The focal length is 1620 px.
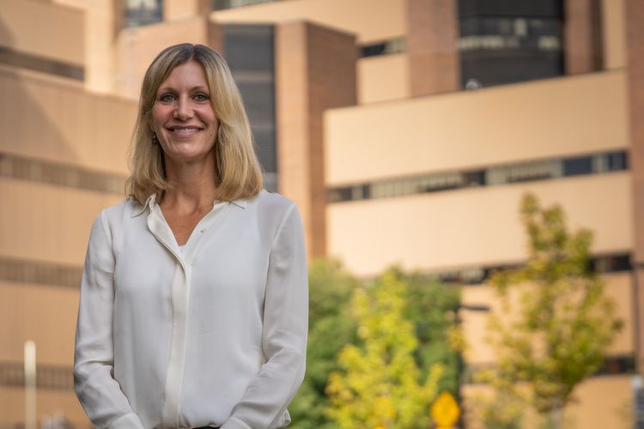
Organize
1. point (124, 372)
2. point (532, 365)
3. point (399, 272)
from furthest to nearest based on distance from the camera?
point (399, 272), point (532, 365), point (124, 372)

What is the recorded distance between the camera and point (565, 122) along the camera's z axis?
74.2 metres

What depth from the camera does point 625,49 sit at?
72812 millimetres

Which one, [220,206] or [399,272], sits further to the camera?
[399,272]

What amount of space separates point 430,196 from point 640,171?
11440mm

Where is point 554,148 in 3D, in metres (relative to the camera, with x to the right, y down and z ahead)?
(10.64, -3.05, 74.38)

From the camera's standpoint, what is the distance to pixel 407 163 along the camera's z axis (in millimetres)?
79250

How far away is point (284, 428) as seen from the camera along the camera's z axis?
4.07 meters

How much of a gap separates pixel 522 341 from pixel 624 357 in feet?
64.1

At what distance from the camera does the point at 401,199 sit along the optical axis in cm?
7925

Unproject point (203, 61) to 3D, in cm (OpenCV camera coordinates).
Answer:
(-30, -38, 406)

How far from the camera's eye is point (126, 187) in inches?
165

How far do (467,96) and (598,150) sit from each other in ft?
25.1

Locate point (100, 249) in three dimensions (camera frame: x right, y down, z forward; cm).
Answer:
(-55, 9, 405)

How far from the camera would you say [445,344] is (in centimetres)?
6300

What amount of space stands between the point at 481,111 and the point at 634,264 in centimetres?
1183

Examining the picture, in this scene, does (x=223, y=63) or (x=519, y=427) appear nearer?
(x=223, y=63)

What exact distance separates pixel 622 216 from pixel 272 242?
6916cm

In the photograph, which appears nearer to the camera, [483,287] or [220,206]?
[220,206]

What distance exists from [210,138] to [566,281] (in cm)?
4992

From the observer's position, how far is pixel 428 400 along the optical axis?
52312 mm

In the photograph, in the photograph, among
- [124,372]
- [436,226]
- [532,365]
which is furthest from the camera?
[436,226]

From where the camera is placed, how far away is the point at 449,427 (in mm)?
32594
